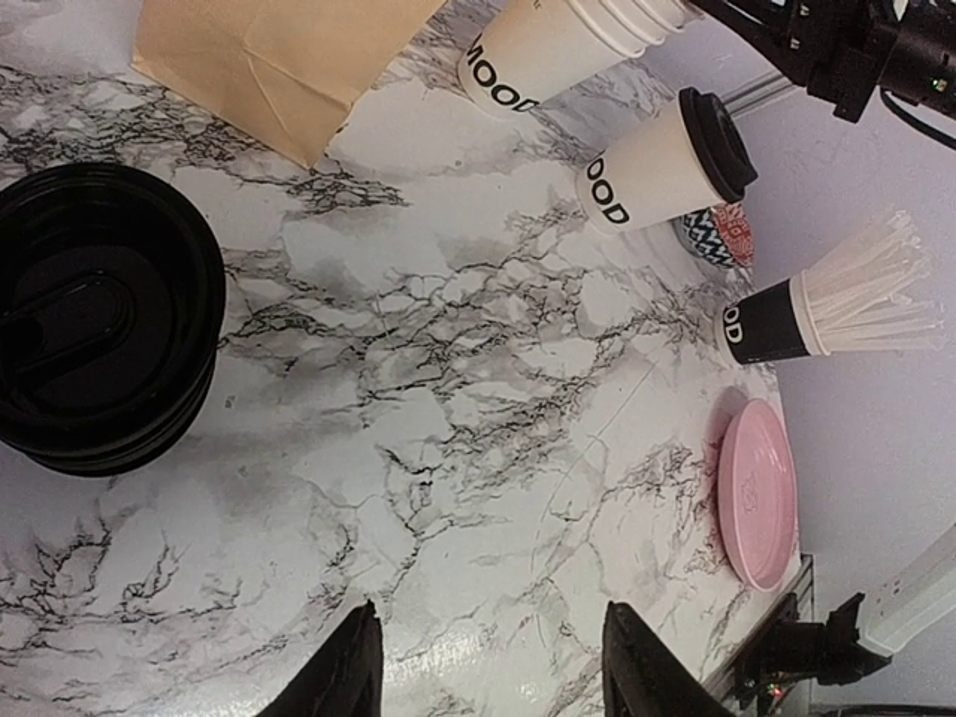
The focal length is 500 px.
What is the distance between the camera and the brown paper bag seen at <280, 67>, in cm? Leave out the unit.

16.6

displacement to the black lid seen at <714, 138>, fingertip origin, gripper axes
Answer in cm. Leave out the unit. Count right and up and forward as positive.

[+14.8, +10.6, +26.1]

Looking down from my wrist, is the brown paper bag seen at <280, 67> off to my left? (Y/N)

Y

10 cm forward along the gripper axis — would that still leave it short of the cup seen at <681, 165>? (Y/N)

Y

